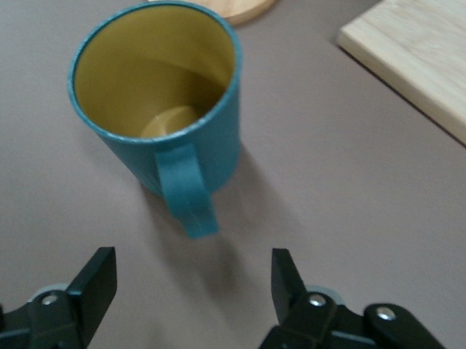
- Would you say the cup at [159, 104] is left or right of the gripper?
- Left
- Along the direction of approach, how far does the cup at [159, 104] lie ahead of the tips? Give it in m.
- 0.092 m
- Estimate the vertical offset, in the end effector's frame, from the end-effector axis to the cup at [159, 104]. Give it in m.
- Up 0.083 m
